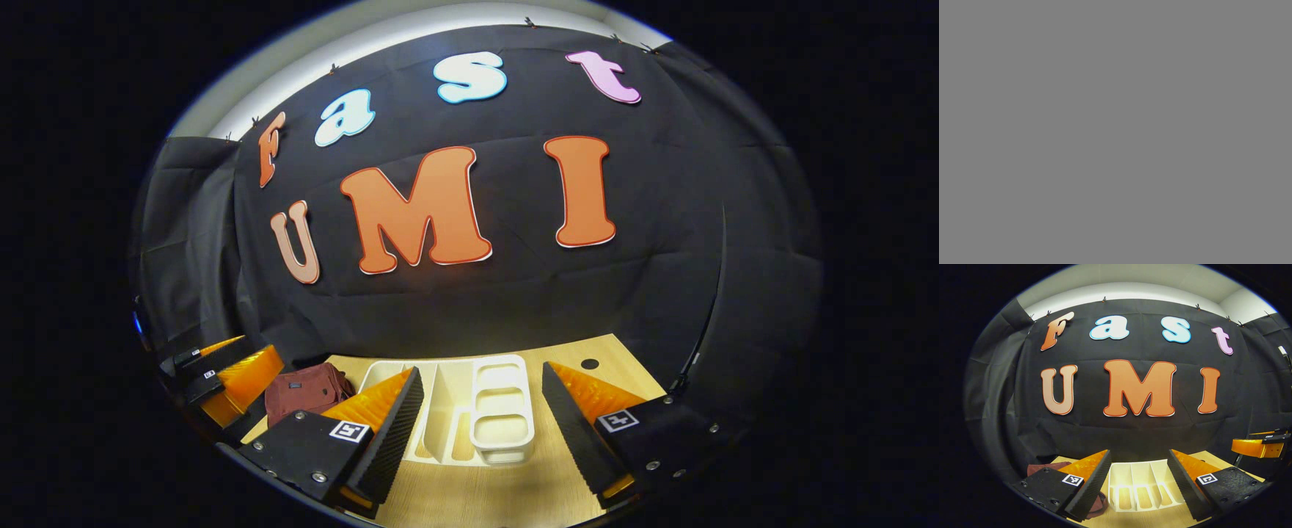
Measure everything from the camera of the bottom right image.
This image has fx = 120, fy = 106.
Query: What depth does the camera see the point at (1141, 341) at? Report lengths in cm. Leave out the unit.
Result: 38.1
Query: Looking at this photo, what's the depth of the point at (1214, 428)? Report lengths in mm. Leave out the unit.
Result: 384
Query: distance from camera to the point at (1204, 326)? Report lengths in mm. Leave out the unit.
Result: 355
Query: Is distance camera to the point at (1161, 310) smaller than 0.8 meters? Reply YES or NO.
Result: YES
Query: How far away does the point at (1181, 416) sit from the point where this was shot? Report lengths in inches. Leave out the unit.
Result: 15.4
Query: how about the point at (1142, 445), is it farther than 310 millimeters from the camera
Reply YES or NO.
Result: YES
